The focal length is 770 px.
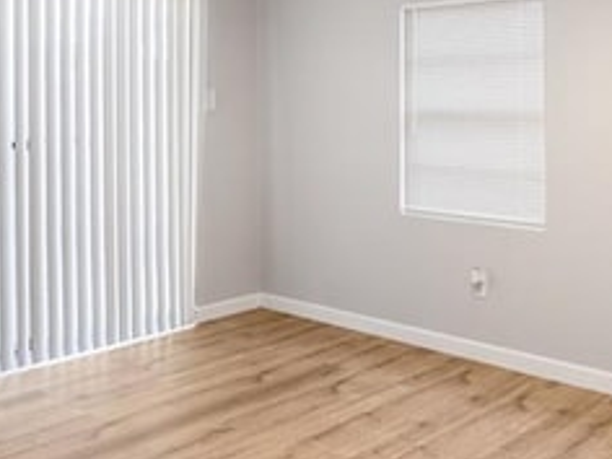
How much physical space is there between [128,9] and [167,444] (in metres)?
2.45

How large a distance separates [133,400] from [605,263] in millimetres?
2368

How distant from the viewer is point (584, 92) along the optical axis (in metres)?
3.70

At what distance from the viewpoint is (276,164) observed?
538cm

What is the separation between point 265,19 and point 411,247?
1.92m

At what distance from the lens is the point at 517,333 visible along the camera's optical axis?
4172 millimetres

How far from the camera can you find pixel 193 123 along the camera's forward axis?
4906mm

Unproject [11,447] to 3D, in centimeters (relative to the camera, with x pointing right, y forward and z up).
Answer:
(-119, 343, -86)

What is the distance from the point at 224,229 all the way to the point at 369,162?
114cm

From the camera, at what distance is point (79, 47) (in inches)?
169

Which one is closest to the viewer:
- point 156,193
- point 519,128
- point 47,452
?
point 47,452

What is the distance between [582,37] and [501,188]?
933mm

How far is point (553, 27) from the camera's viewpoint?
12.4 feet

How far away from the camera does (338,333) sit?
495 cm

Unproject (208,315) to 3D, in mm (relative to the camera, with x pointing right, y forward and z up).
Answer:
(-619, 5267, -529)

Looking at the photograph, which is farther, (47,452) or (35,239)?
(35,239)

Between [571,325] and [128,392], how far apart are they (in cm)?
223

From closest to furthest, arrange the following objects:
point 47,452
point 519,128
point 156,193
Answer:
point 47,452 < point 519,128 < point 156,193

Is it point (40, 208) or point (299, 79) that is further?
point (299, 79)

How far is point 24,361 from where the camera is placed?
4.36 metres

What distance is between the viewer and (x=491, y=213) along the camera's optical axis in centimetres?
424

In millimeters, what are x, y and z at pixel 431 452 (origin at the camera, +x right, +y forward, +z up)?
(524, 3280, -885)

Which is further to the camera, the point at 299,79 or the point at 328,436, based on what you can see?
the point at 299,79
